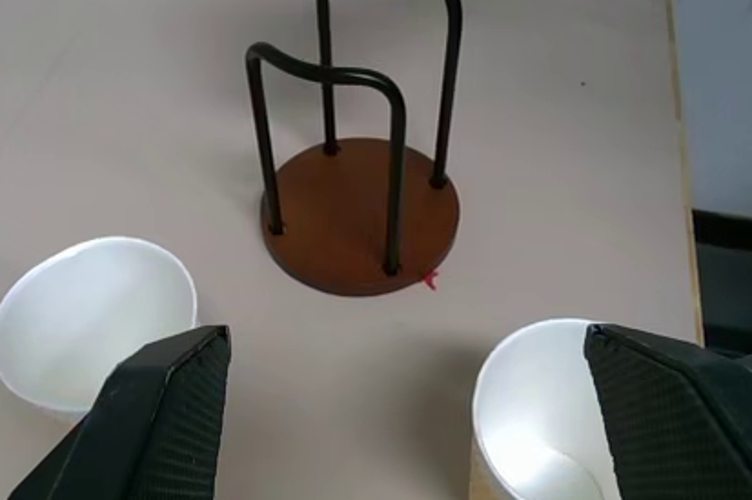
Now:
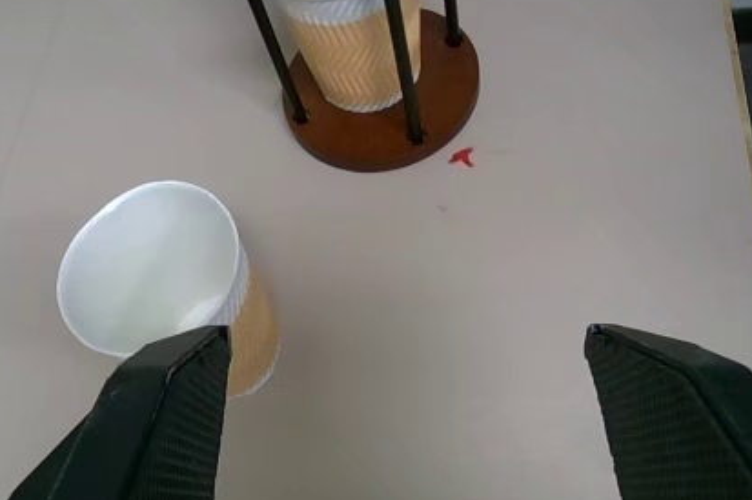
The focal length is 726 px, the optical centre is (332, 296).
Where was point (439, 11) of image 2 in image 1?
[428, 153]
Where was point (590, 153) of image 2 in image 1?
[549, 310]
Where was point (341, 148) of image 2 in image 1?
[312, 266]
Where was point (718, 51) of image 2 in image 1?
[674, 239]
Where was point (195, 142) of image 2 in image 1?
[168, 228]
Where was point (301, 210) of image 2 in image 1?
[262, 313]
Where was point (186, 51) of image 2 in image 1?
[176, 141]
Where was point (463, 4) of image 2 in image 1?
[448, 151]
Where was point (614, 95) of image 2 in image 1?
[577, 260]
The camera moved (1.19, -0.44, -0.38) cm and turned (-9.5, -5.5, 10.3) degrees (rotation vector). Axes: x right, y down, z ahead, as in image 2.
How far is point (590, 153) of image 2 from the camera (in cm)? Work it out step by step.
Match in image 1: (549, 310)
Lens distortion: small
With the camera's turn undone = (549, 310) rotated by (9.5, 5.5, -10.3) degrees = (619, 140)
Shift in x = 619 - 590 = 29 px
Pixels from centre = 619 - 332 = 287 px
Depth = (focal length * move right - pixels from centre * move ahead) / shift = (726 * 1.19 - 287 * (-0.38)) / 29 = (863.94 - (-109.06)) / 29 = 973 / 29 = 33.6 cm
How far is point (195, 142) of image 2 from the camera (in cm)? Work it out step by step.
Match in image 1: (168, 228)
Lens distortion: small
With the camera's turn undone = (168, 228) rotated by (9.5, 5.5, -10.3) degrees = (216, 131)
Shift in x = 216 - 195 = 21 px
Pixels from centre = 216 - 332 = -116 px
Depth = (focal length * move right - pixels from centre * move ahead) / shift = (726 * 1.19 - (-116) * (-0.38)) / 21 = (863.94 - 44.08) / 21 = 819.86 / 21 = 39.0 cm
